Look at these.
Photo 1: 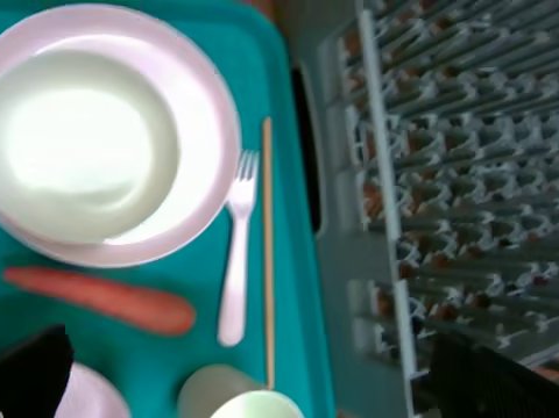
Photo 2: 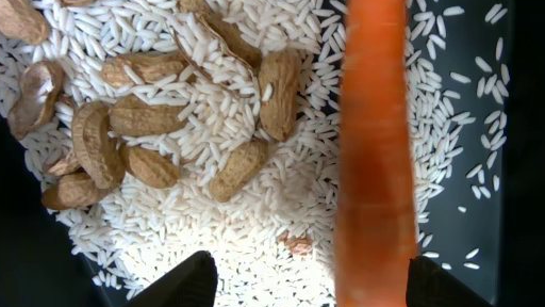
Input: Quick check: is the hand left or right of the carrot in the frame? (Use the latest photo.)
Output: left
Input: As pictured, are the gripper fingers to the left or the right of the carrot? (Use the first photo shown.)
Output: right
